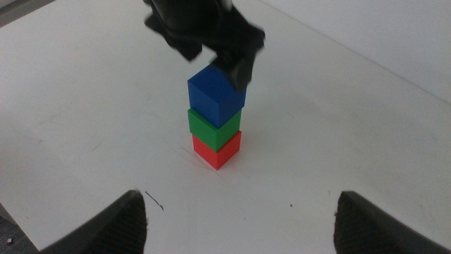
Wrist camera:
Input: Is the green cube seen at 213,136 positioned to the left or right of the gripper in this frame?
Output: left
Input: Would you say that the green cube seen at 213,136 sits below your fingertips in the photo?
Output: no
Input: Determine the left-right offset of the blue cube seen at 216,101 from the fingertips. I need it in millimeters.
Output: 18 to the left
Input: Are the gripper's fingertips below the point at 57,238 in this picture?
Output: no
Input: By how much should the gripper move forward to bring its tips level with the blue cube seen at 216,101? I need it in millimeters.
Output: 241
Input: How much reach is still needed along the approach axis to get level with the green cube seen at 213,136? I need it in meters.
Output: 0.276
